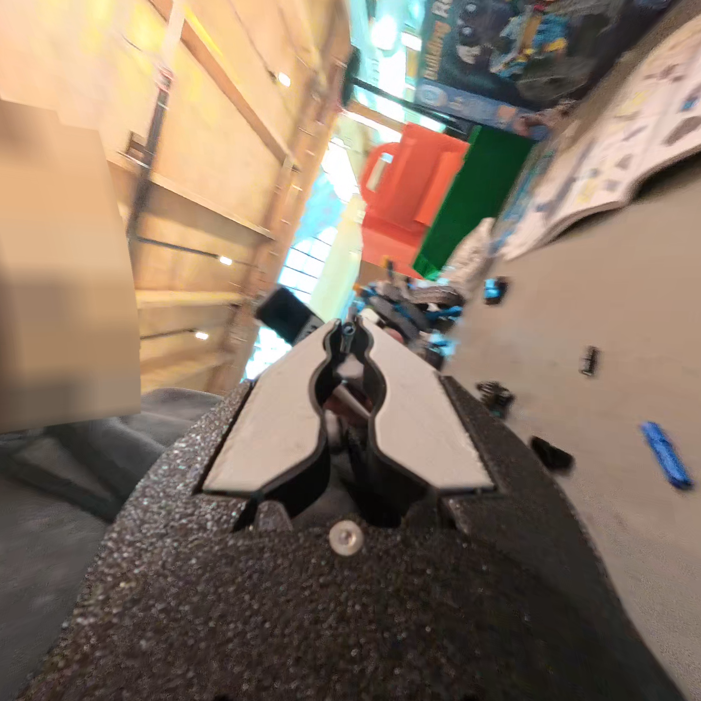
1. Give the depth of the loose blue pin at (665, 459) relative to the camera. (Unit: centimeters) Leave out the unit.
10.2
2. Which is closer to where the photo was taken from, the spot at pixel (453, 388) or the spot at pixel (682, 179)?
spot at pixel (453, 388)
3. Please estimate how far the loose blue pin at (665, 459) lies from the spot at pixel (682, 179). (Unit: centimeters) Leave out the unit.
16.0
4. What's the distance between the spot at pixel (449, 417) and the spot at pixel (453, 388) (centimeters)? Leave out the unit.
1.3
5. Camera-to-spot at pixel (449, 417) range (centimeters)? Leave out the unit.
8.1
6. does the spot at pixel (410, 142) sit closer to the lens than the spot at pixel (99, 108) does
Yes
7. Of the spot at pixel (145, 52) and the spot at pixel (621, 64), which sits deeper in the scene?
spot at pixel (145, 52)
